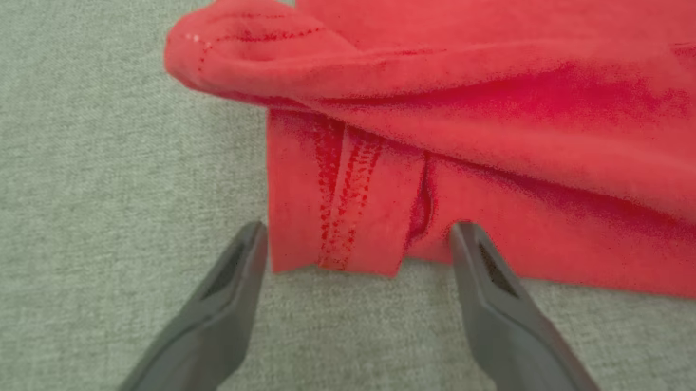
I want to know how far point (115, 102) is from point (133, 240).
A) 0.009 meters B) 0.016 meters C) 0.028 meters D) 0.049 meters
D)

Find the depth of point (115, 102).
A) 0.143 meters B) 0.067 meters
A)

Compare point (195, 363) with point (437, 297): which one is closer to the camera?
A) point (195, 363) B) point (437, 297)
A)

